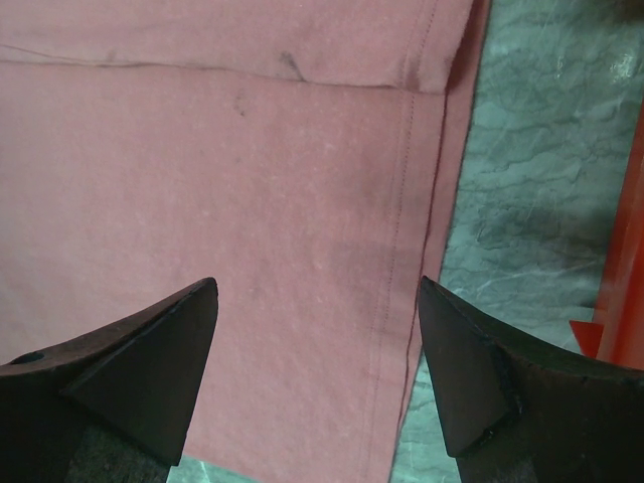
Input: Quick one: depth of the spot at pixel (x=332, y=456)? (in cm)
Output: 26.4 cm
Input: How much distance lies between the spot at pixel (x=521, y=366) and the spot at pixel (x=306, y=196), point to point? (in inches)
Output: 6.1 in
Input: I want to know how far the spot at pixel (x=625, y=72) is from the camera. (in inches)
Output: 6.0 in
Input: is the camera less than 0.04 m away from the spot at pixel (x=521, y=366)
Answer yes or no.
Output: No
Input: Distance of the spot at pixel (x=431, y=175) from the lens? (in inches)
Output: 7.4 in
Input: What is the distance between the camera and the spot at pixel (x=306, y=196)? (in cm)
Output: 21.2 cm
